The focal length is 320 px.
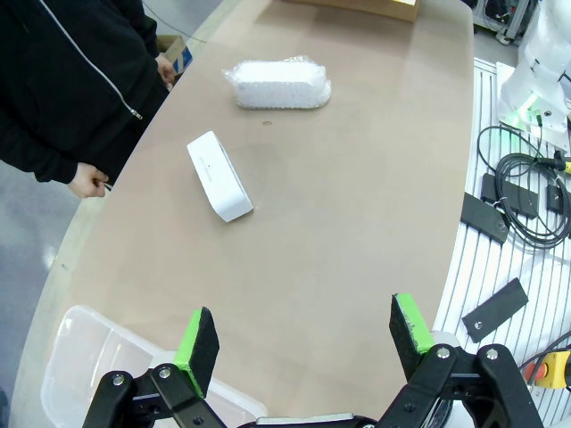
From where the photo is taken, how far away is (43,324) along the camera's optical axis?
4.723 feet

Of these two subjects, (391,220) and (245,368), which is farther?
(391,220)

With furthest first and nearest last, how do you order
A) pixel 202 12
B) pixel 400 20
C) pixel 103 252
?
1. pixel 202 12
2. pixel 400 20
3. pixel 103 252

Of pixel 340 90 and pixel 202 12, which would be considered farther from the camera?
pixel 202 12

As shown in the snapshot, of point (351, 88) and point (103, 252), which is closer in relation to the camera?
point (103, 252)

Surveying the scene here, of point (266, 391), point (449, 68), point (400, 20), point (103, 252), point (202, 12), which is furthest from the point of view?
point (202, 12)

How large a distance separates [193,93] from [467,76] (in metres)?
0.566

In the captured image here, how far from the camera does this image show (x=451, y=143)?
0.500m

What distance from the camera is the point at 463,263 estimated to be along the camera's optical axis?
22.43 inches

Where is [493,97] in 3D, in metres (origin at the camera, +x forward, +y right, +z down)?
(0.693, 0.557, -0.323)

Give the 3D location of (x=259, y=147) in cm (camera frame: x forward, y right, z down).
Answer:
(54.3, -4.4, -12.2)

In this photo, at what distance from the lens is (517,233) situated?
54.8 cm

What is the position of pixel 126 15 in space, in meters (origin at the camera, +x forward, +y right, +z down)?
(0.580, -0.368, -0.471)

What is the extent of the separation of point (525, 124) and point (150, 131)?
0.889m

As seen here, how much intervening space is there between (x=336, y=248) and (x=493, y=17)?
7.208ft

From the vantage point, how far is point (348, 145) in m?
0.522

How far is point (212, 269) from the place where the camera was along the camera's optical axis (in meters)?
0.480

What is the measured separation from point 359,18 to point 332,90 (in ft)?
0.812

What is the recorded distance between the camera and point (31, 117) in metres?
0.484

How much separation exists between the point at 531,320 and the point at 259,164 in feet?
2.058

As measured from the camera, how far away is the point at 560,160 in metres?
0.559

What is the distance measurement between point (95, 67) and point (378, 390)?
0.763m

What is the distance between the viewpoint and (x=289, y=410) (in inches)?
15.61
